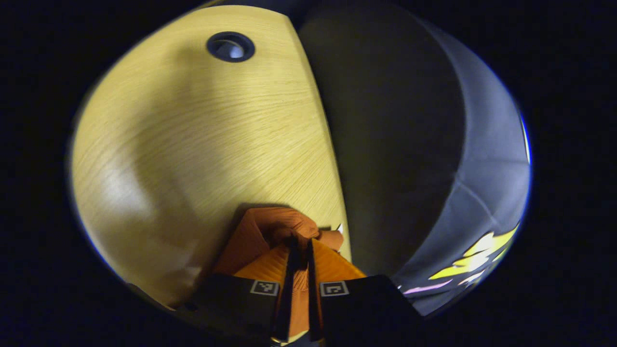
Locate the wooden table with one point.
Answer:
(192,145)

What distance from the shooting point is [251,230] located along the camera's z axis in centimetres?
8.7

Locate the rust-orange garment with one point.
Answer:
(274, 227)
